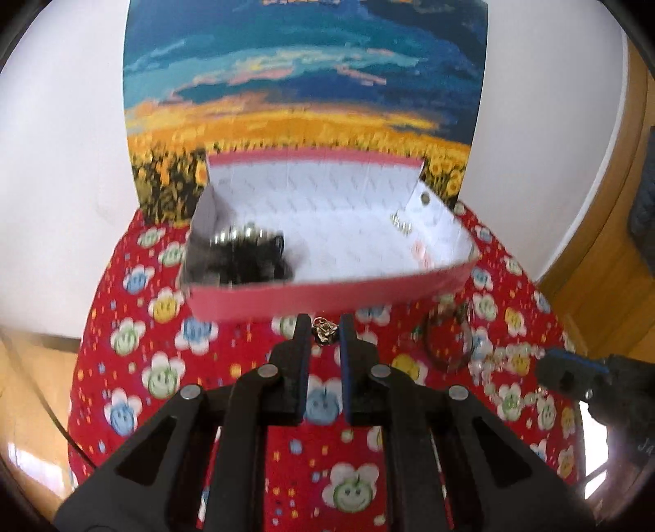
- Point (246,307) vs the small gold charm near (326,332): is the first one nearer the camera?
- No
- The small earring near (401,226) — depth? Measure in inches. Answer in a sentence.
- Along the camera's viewing axis, the small earring near (401,226) is 12.7 in out.
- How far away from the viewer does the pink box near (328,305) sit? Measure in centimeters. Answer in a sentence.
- The pink box near (328,305) is at a depth of 20.6 cm.
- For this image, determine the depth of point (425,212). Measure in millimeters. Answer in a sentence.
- Point (425,212) sits 316 mm from the camera.
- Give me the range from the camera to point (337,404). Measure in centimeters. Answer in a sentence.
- Point (337,404) sits 16.1 cm from the camera.
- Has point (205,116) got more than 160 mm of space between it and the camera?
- Yes
